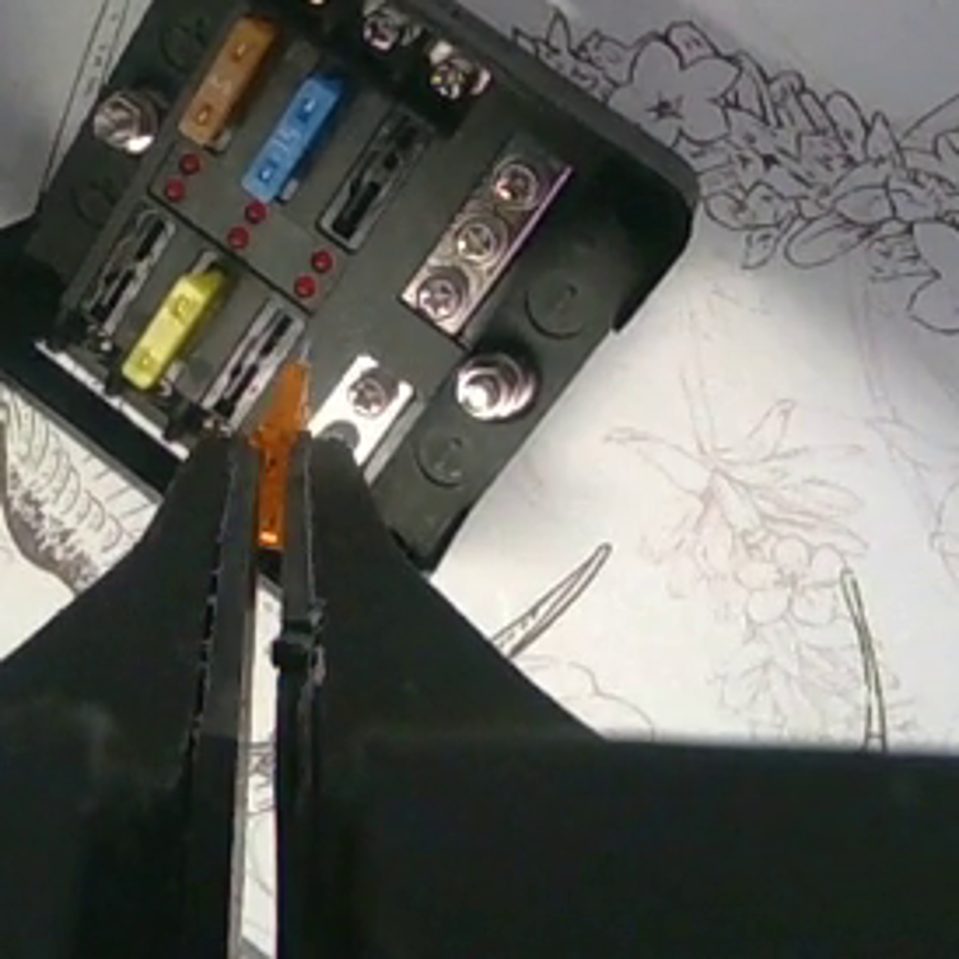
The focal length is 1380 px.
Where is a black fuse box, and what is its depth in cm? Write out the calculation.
Pixel: (323, 169)
Edges: (106, 81), (559, 392)
Apparent size = sqrt((559 - 106)^2 + (392 - 81)^2) = 549 px
True size: about 8.2 cm
Distance from the camera = focal length * true size / apparent size = 1380 * 8.2 / 549 = 20.6 cm
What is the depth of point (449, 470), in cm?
20.5
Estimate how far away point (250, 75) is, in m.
0.198
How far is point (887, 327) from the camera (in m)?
0.204
